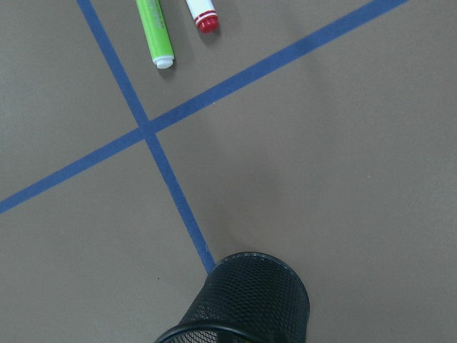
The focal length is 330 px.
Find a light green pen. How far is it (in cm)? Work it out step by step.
Pixel: (150, 10)
Endpoints: (146, 35), (166, 30)
Size in the image = sqrt((166 - 146)^2 + (35 - 30)^2) = 21 px
True size ≈ 1.4 cm
Depth = focal length * true size / size in the image = 330 * 1.4 / 21 = 22.0 cm
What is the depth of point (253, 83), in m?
0.230
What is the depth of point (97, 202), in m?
0.280
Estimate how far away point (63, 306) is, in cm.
31.0
